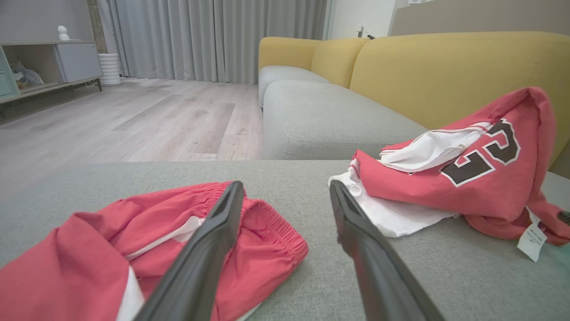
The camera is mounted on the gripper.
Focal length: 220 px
The picture puts the spot at (x=251, y=131) at a depth of 152.6 centimetres.
The picture puts the spot at (x=474, y=216) at a depth of 24.0 centimetres.
The picture puts the spot at (x=358, y=246) at a depth of 7.8 centimetres.
The picture puts the spot at (x=394, y=80) at a depth of 103.7 centimetres.
The picture puts the spot at (x=527, y=256) at a depth of 21.4 centimetres.
The picture puts the spot at (x=439, y=117) at a depth of 76.8 centimetres.
The estimated depth of the spot at (x=211, y=141) from the camera is 133.6 centimetres.
